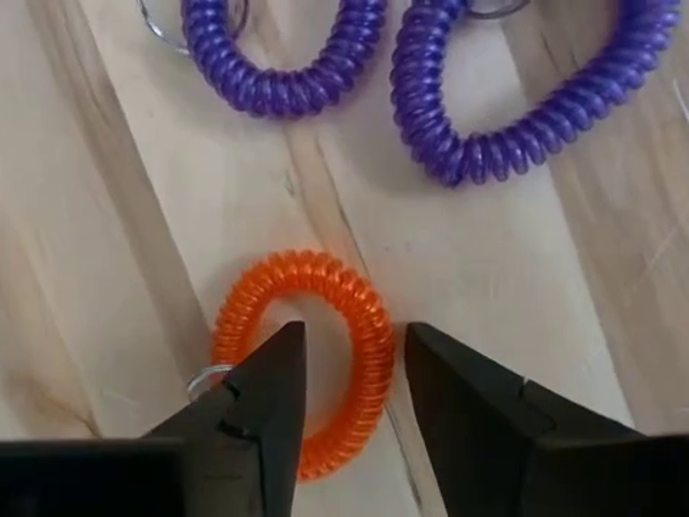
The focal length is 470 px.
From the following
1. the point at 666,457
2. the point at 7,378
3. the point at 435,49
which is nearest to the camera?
the point at 666,457

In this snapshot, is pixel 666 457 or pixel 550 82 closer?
pixel 666 457

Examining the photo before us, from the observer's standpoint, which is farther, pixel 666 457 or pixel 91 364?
pixel 91 364

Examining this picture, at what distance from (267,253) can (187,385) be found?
37 millimetres

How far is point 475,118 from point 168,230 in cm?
6.8

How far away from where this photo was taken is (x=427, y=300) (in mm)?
99

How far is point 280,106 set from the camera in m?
0.092

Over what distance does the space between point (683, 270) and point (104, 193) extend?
4.80 inches

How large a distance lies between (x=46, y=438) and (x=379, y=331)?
88mm

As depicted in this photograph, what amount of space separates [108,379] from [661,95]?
131 mm

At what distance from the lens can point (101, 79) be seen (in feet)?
0.319

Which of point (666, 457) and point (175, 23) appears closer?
point (666, 457)

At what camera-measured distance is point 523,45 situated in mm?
90

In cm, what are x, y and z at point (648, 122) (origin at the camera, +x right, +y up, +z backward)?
(5.7, 2.6, -9.1)

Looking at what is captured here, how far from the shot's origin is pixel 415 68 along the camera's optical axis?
89 mm

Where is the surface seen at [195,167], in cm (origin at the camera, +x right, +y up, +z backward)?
(-3.2, 2.0, -9.9)

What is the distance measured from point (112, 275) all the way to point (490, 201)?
0.275 ft

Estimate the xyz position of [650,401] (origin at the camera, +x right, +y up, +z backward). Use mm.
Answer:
(64, -30, -100)

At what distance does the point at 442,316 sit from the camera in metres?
0.100

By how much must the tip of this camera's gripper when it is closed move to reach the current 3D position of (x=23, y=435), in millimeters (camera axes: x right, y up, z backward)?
(-86, -25, -2)

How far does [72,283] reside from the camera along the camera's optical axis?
0.344 ft

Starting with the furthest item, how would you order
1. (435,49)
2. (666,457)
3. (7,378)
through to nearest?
(7,378), (435,49), (666,457)

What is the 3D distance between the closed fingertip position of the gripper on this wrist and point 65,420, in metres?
0.077

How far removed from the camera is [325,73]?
0.295 feet

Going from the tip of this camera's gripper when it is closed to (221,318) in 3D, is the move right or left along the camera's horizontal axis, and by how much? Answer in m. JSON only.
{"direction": "left", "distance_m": 0.031}

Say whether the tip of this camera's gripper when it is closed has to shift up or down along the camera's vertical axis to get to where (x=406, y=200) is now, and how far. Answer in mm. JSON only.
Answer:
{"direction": "up", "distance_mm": 31}

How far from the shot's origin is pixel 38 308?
0.106 meters
